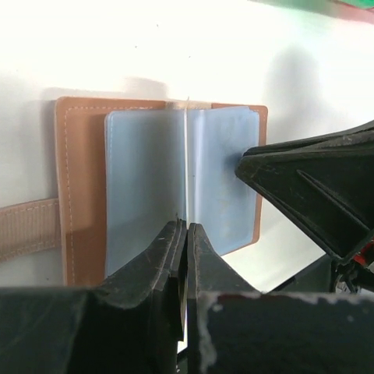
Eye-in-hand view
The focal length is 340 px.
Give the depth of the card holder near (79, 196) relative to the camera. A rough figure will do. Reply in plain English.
In this image, the depth of the card holder near (79, 196) is roughly 15 cm.
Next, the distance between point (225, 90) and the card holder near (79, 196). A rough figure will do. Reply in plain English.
From point (225, 90) to the card holder near (79, 196) it is 11 cm.
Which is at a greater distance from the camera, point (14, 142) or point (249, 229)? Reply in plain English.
Of point (14, 142) and point (249, 229), the one farther from the camera is point (249, 229).
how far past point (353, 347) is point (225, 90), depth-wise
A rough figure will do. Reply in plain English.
Relative to point (353, 347), point (225, 90) is further back by 18 cm.
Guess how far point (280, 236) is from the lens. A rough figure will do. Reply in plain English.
From the lens, point (280, 236) is about 30 cm away.
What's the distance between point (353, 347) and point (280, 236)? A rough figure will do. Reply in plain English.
The 3D distance between point (353, 347) and point (280, 236) comes to 29 cm.
